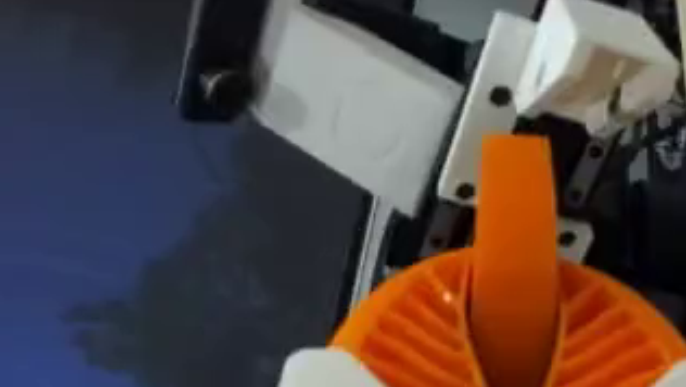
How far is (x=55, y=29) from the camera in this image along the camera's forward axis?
2667 mm

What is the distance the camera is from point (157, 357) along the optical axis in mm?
2182

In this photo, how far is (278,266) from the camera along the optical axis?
232.2cm

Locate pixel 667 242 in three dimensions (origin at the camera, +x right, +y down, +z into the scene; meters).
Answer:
(0.178, 0.027, 0.416)

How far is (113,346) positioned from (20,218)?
1.496 feet

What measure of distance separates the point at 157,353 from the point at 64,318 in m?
0.254

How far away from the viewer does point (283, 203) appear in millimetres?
2423

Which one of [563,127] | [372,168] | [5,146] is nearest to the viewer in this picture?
[563,127]

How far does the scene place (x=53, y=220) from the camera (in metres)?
2.351

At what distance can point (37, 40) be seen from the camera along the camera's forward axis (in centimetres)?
264.3

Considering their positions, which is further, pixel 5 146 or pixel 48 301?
pixel 5 146

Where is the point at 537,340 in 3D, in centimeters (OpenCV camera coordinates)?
(4.2, 3.2, 16.6)

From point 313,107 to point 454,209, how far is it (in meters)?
0.079

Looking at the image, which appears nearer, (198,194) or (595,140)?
(595,140)

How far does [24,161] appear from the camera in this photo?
7.984 ft

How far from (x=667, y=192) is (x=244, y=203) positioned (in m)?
2.033

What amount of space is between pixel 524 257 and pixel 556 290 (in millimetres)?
10

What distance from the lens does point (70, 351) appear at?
2.176 meters

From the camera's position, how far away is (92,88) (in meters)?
2.577

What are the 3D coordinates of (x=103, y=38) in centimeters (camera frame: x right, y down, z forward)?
(-72.6, -48.0, 267.0)

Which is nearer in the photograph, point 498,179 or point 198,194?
point 498,179

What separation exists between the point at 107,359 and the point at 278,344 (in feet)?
1.401

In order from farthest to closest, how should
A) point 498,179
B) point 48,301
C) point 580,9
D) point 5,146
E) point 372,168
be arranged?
point 5,146, point 48,301, point 372,168, point 580,9, point 498,179
